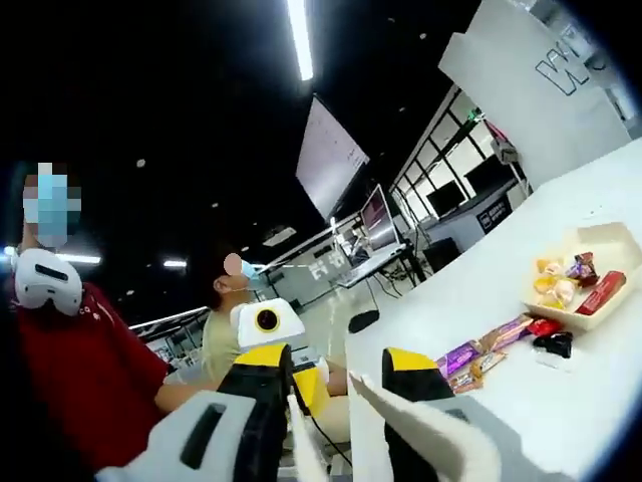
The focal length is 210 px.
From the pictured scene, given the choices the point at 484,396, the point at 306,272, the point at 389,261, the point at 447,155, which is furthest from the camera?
the point at 306,272

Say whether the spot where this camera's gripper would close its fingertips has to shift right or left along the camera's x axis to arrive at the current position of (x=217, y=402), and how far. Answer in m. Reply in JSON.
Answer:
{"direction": "left", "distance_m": 0.048}

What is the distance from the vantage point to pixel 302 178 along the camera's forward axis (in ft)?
3.796

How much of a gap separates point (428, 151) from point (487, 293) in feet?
15.384

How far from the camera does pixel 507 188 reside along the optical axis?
1.726 metres

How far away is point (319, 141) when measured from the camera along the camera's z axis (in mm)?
798

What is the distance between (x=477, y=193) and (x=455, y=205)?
86.1cm

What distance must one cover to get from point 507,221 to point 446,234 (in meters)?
1.959

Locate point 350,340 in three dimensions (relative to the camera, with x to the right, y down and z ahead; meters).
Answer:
(0.044, 0.229, 0.518)

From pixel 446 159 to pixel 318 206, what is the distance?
12.460 ft

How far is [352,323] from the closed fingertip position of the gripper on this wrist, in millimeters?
477

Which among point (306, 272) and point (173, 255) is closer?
point (173, 255)

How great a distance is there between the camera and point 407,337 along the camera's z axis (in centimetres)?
36.5

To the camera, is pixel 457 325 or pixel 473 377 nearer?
pixel 473 377

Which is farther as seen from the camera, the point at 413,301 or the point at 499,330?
the point at 413,301

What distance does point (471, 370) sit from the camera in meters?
0.173

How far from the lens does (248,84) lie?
1.350 meters

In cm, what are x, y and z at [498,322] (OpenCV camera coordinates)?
(23.2, 9.9, 22.0)

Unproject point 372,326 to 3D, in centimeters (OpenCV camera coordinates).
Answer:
(10.5, 19.8, 53.7)

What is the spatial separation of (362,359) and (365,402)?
0.457ft

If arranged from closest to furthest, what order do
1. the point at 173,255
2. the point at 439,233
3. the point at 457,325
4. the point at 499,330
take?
1. the point at 499,330
2. the point at 457,325
3. the point at 439,233
4. the point at 173,255

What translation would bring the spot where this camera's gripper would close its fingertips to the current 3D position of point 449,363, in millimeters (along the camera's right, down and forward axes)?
(127, 76, 72)

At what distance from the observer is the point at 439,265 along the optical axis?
8.178ft

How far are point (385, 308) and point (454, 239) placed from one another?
214.0cm

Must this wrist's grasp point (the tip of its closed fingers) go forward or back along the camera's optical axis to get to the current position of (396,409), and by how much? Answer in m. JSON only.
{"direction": "back", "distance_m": 0.075}

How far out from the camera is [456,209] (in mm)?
2521

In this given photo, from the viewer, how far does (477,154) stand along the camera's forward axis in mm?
2800
